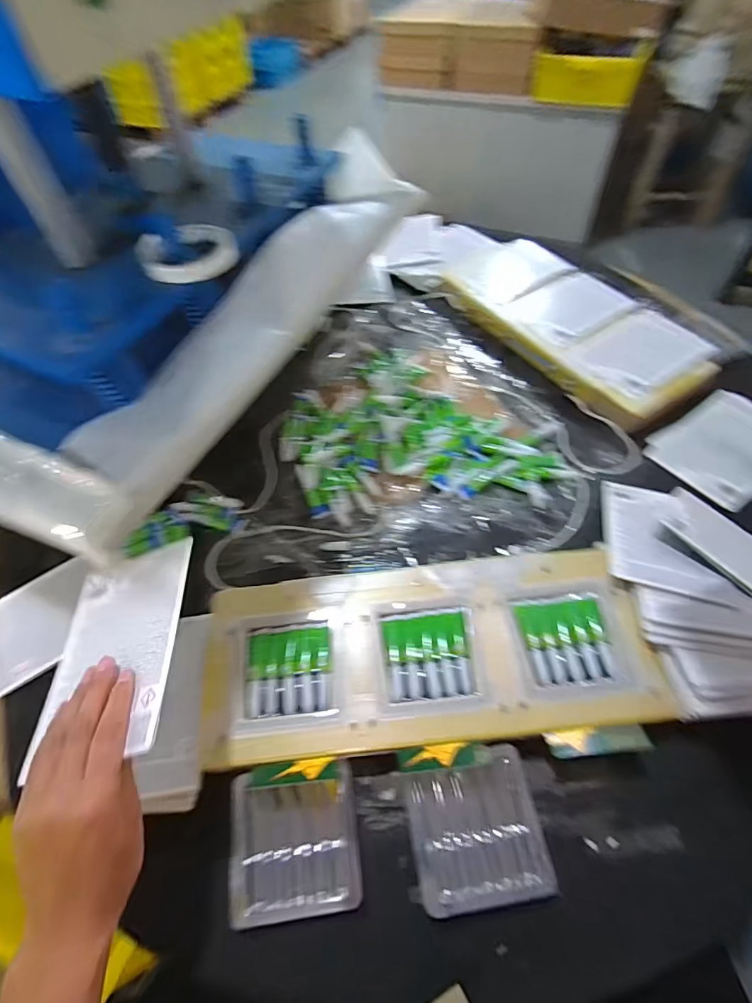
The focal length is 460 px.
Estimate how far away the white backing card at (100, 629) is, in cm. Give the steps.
Edge pixels: (191, 538), (21, 787)
Physical size ~ 23.3 cm
Size in the image = sqrt((191 - 21)**2 + (787 - 538)**2) = 301 px
Depth = focal length * physical size / size in the image = 460 * 23.3 / 301 = 35.6 cm
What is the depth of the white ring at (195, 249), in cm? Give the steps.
Edge pixels: (141, 265), (237, 243)
Physical size ~ 10.6 cm
Size in the image = sqrt((237 - 141)**2 + (265 - 243)**2) = 98 px
Depth = focal length * physical size / size in the image = 460 * 10.6 / 98 = 49.8 cm
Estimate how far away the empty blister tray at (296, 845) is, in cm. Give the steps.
Edge pixels: (296, 763), (296, 921)
Physical size ~ 13.3 cm
Size in the image = 921 - 763 = 158 px
Depth = focal length * physical size / size in the image = 460 * 13.3 / 158 = 38.7 cm
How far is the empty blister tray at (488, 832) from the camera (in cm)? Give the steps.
Edge pixels: (458, 745), (492, 910)
Physical size ~ 14.1 cm
Size in the image = sqrt((492 - 458)**2 + (910 - 745)**2) = 168 px
Depth = focal length * physical size / size in the image = 460 * 14.1 / 168 = 38.6 cm
